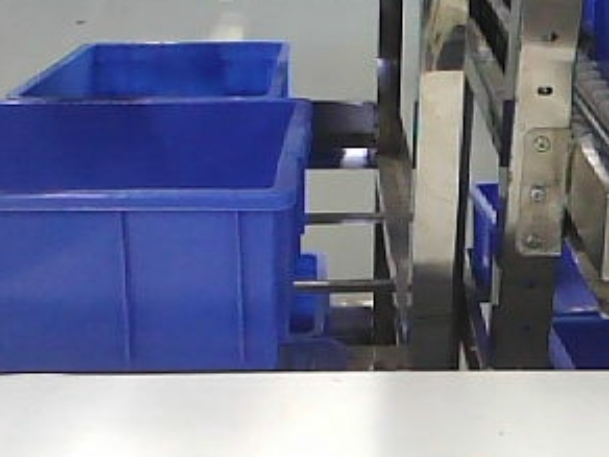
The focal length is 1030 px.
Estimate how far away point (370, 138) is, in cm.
167.6
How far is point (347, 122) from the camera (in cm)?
167.4
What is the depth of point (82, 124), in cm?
119.8
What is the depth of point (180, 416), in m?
0.801
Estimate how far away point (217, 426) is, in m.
0.789
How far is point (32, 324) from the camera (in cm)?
90.9
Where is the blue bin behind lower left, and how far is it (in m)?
(149, 67), 1.615 m
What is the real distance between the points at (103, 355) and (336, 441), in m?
0.253
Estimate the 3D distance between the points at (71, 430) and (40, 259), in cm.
16.8
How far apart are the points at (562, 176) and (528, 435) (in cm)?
22.4
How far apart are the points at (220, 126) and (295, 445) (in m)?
0.504
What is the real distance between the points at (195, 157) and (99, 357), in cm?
33.4
